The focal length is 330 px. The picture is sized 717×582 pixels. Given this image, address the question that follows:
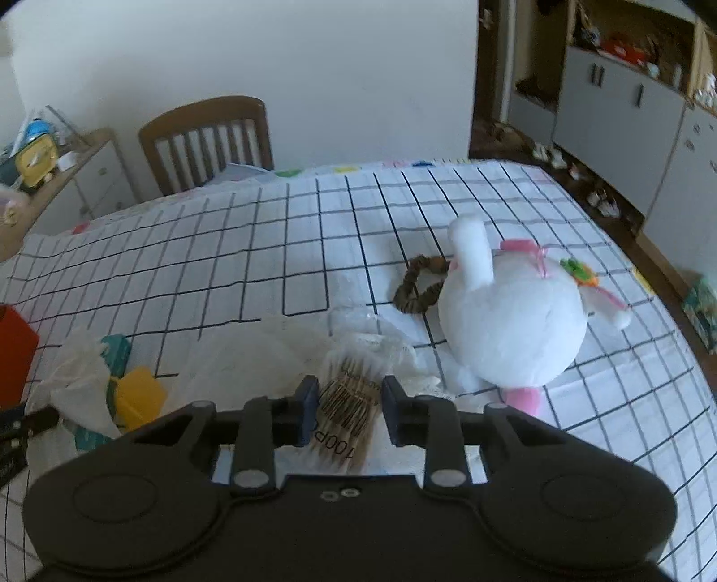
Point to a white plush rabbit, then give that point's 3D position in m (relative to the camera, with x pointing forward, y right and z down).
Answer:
(511, 327), at (0.177, 0.092, 0.013)

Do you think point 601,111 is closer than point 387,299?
No

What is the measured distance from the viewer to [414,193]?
0.391 meters

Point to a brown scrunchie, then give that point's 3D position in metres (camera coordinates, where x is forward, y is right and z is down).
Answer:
[417, 291], at (0.281, 0.056, -0.012)

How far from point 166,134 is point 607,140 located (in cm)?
230.0

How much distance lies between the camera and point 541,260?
17.5 cm

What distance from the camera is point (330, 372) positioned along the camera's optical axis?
0.158 meters

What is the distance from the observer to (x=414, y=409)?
9.9cm

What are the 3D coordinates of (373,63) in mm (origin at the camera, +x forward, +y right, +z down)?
(869, 71, -781)

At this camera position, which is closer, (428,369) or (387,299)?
(428,369)

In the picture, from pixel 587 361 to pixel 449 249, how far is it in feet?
0.566

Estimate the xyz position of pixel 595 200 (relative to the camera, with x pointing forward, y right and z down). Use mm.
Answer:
(1652, 1569, -675)

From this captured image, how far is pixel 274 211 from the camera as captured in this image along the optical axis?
0.381m

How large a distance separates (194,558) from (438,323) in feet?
0.810

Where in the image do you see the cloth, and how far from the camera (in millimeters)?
[76,381], 198 millimeters

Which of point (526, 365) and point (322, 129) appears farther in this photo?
point (322, 129)

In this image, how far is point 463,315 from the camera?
197 mm

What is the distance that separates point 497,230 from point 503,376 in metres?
0.205

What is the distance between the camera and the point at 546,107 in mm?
1866

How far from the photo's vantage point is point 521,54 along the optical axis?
192.6 centimetres
